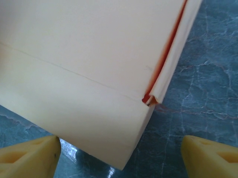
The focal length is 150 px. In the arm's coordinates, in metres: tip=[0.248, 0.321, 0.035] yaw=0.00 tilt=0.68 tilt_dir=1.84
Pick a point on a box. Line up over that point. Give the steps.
Box: at (82, 48)
Where the gripper would land: (121, 142)
Offset right in the image ≈ -0.022 m
Offset up in the image ≈ 0.060 m
Image right, in the arm's axes = (cos(yaw), sin(yaw)) = (cos(0.00), sin(0.00)) = (1.000, 0.000)
Image up, in the arm's axes = (-sin(yaw), cos(yaw)) = (0.000, 1.000)
Move = offset right * image right + offset up * image up = -0.022 * (1.000, 0.000) + 0.060 * (0.000, 1.000) = (-0.022, 0.060) m
Target = tip + move = (0.248, 0.321) + (-0.022, 0.060) = (0.226, 0.381) m
Length of the move = sqrt((-0.022)^2 + 0.060^2) = 0.064 m
Lined up before the move (within 0.02 m)? 0.064 >= 0.02, so no
